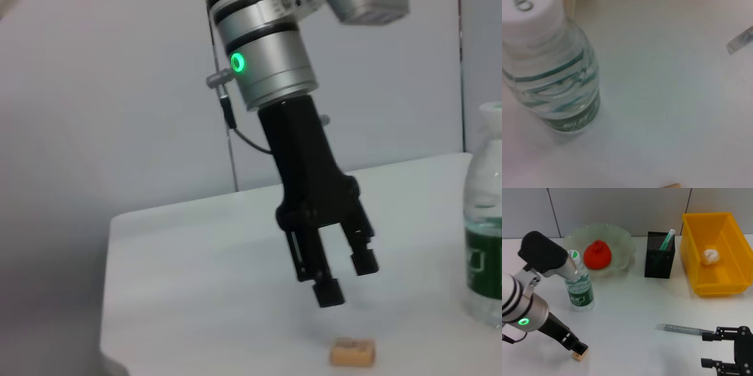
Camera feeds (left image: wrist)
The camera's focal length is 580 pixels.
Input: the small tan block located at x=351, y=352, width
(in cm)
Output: 2.1 cm
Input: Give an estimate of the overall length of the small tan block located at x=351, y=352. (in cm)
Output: 3.4 cm
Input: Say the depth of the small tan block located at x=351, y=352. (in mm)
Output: 434 mm
